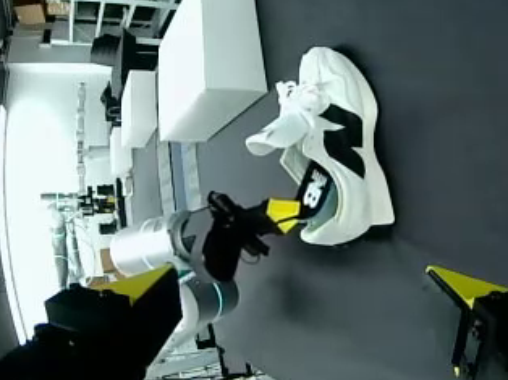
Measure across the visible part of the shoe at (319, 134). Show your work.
Actual size ≈ 23.3 cm
Edge pixels: (289, 83), (373, 225)
Size in the image = √((373 − 289)² + (225 − 83)²) = 165 px
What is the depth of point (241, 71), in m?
0.667
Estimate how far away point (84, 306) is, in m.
0.066
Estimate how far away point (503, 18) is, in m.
0.307
